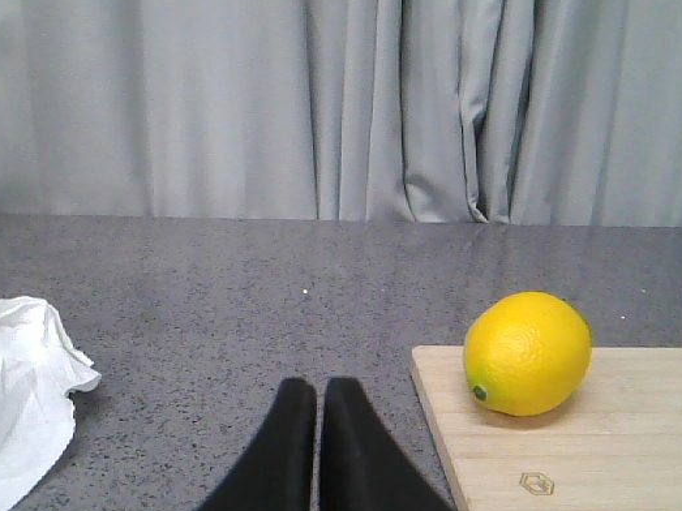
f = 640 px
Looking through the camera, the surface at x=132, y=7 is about 67.6cm away.
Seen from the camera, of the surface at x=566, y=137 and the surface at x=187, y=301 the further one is the surface at x=566, y=137.
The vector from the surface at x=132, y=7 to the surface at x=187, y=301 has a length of 34.0cm.
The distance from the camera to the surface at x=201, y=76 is 70.5cm.
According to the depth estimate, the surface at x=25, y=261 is 61.6cm from the camera.
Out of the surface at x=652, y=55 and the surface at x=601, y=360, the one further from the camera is the surface at x=652, y=55.
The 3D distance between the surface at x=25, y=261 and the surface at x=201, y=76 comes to 26.9cm.
